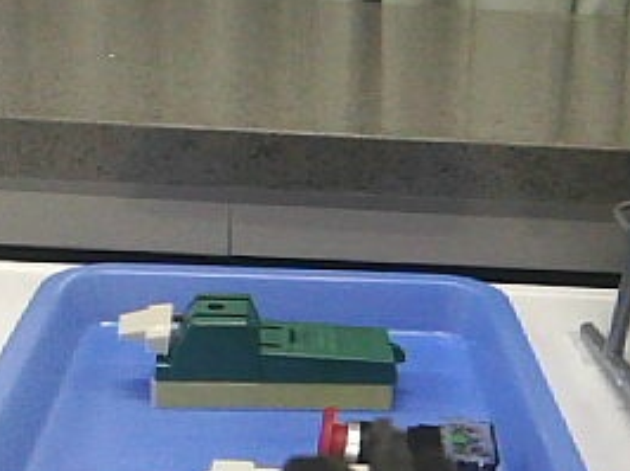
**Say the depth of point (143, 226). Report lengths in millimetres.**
758 millimetres

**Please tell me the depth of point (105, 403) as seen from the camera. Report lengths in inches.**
22.7 inches

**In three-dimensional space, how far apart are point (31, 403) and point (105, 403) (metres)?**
0.040 metres

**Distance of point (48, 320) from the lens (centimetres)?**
61.2 centimetres

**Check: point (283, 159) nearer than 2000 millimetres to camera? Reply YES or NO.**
YES

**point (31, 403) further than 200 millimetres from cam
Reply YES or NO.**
YES

